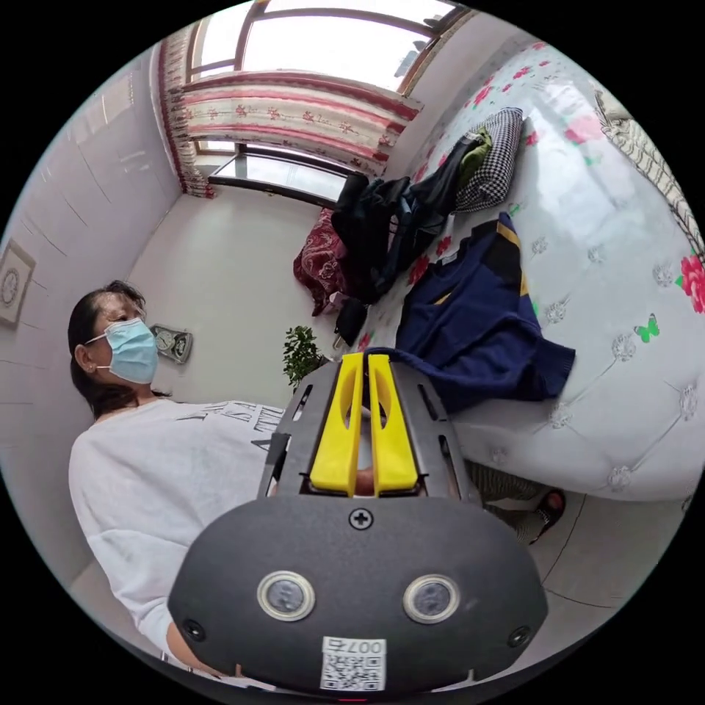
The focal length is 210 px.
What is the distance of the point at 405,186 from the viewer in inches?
31.64

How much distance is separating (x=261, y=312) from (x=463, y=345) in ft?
7.725

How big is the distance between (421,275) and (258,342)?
2001 mm

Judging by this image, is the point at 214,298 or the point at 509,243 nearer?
the point at 509,243

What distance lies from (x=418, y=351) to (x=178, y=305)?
9.278ft

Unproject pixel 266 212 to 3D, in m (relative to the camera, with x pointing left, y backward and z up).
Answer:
(1.215, -2.343, 2.059)

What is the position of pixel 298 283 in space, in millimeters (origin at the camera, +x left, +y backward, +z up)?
(694, -2481, 953)

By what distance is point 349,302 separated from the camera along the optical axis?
1869mm

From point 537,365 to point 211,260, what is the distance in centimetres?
313.1

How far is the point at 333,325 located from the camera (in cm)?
253.8

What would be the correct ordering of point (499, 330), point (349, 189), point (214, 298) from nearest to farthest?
1. point (499, 330)
2. point (349, 189)
3. point (214, 298)

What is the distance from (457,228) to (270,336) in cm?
218.5

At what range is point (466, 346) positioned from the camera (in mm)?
493

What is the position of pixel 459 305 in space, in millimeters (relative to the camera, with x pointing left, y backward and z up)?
(-328, -577, 165)

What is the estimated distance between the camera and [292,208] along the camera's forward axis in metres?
2.445

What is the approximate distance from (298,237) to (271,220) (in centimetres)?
48.8

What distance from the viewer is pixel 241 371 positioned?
222.1cm

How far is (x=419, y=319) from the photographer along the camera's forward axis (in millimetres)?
819

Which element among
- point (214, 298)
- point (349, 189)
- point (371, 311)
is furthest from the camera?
point (214, 298)

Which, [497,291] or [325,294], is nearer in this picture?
[497,291]

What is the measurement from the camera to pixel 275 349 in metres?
2.351

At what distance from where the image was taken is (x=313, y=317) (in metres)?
2.513

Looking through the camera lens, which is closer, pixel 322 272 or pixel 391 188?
pixel 391 188
